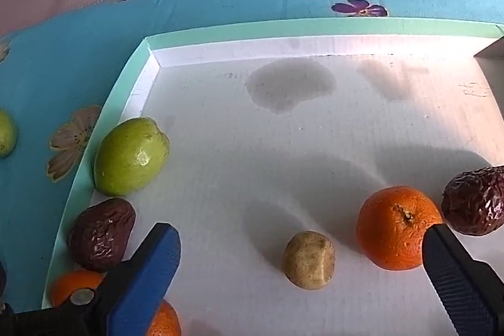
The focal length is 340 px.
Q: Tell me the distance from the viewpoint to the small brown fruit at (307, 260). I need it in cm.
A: The small brown fruit at (307, 260) has a depth from the camera of 13.7 centimeters.
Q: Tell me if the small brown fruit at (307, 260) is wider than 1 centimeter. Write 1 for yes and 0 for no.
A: 1
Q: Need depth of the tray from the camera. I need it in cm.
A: The tray has a depth from the camera of 21.1 centimeters.
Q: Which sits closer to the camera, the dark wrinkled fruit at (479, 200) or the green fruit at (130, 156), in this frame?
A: Of the green fruit at (130, 156) and the dark wrinkled fruit at (479, 200), the one nearer the lens is the dark wrinkled fruit.
